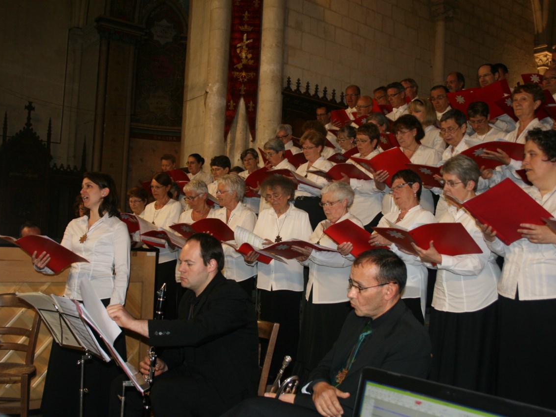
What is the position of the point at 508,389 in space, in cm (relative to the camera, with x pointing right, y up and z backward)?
(129, -101, -328)

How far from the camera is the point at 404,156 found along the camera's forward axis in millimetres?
4518

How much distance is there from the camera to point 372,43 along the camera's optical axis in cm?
1137

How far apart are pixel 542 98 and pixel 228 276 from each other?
317 cm

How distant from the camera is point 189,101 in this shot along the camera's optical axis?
9.73 metres

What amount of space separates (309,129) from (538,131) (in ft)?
12.0

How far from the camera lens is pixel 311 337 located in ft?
14.8

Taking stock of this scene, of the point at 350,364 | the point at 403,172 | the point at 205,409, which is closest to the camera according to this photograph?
the point at 350,364

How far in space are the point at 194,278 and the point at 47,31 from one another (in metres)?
12.7

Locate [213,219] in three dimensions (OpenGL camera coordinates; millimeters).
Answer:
(-516, -90, -4688)

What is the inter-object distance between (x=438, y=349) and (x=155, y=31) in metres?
12.9

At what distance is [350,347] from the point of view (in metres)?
2.61

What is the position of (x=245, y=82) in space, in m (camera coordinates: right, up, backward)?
(-0.51, 1.98, -9.25)

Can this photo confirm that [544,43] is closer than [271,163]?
No

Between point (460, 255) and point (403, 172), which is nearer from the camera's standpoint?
point (460, 255)

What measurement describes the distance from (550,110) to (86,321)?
4424 mm

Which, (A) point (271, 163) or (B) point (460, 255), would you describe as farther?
(A) point (271, 163)

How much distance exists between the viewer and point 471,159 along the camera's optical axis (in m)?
4.09

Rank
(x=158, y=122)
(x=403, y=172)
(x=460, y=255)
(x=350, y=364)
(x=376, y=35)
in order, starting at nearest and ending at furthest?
1. (x=350, y=364)
2. (x=460, y=255)
3. (x=403, y=172)
4. (x=376, y=35)
5. (x=158, y=122)

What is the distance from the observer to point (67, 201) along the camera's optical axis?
1193cm

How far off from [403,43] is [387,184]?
319 inches

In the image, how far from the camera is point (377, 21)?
452 inches

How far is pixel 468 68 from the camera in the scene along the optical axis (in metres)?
13.3
